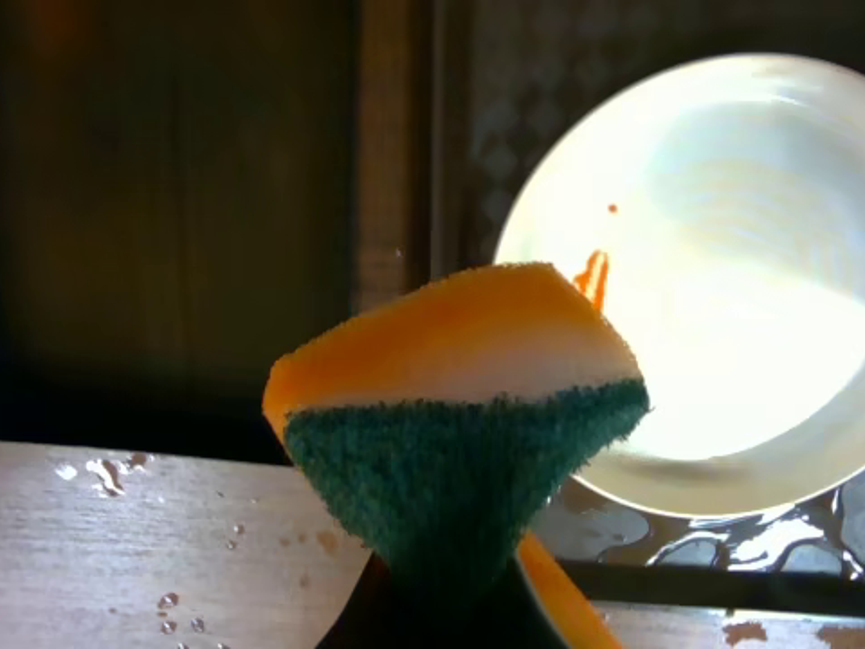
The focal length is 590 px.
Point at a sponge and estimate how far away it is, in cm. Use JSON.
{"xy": [455, 399], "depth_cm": 6.7}
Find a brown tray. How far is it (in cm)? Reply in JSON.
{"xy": [858, 552], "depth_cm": 27.9}
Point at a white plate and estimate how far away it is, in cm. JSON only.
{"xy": [759, 181], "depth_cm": 23.9}
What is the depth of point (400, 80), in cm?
24.0
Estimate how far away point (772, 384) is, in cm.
26.0
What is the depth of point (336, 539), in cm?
30.0
